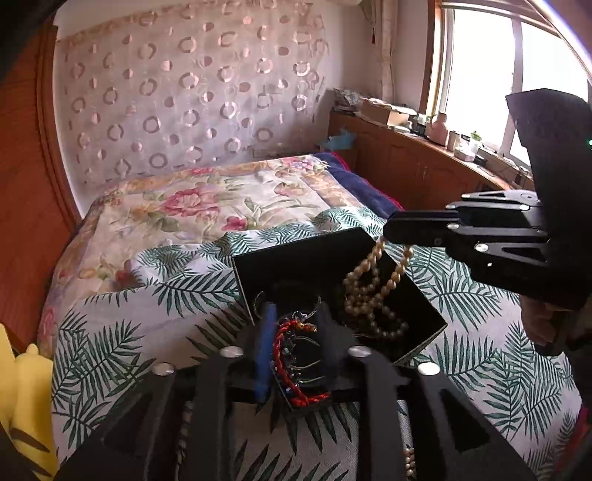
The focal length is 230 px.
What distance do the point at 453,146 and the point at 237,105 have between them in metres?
1.629

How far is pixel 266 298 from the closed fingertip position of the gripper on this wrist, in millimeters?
79

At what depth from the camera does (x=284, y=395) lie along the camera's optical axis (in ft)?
0.342

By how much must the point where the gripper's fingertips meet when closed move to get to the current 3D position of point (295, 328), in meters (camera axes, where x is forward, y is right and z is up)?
(0.022, 0.000, -0.019)

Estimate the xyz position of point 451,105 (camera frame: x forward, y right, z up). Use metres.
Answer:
(1.242, 1.276, 1.199)

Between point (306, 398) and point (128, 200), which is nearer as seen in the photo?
point (306, 398)

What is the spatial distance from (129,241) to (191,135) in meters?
1.270

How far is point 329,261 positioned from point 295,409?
141 millimetres

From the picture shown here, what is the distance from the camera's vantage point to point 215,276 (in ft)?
0.765

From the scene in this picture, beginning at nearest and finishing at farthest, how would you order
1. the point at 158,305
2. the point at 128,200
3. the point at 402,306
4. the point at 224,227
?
the point at 402,306
the point at 158,305
the point at 224,227
the point at 128,200

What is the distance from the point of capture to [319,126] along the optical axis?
189.2 centimetres

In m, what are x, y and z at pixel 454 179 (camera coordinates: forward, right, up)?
(1.029, 0.913, 0.414)

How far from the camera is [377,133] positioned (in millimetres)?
1461

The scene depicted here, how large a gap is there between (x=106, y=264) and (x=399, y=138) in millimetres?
1711

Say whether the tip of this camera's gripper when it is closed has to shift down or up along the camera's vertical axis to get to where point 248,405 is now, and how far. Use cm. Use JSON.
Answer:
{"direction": "down", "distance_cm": 8.1}

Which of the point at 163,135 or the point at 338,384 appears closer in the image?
the point at 338,384

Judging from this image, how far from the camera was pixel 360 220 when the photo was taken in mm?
816

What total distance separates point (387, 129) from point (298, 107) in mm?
811

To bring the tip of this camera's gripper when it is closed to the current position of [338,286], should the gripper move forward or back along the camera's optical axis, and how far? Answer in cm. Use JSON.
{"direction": "forward", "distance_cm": 9.0}

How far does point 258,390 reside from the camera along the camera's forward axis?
0.213 feet

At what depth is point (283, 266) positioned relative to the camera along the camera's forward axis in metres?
0.199

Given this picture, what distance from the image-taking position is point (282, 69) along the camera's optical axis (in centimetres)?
141.5

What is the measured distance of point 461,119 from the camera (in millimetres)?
1215

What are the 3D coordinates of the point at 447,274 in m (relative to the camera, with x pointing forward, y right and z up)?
(0.251, 0.199, -0.030)

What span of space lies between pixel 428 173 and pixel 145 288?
4.880 ft

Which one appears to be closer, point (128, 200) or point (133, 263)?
point (133, 263)

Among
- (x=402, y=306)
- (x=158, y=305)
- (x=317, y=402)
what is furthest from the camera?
(x=158, y=305)
